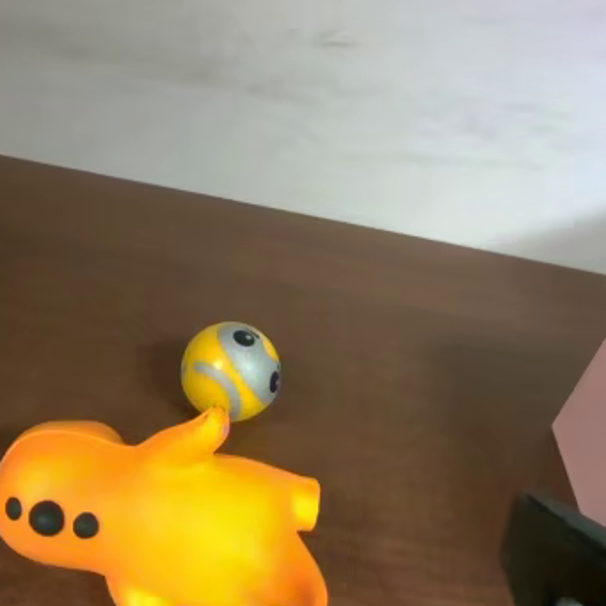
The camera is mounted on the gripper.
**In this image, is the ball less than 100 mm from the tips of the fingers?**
Nope.

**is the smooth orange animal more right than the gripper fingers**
Nope.

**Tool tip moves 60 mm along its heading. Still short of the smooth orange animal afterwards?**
Yep.

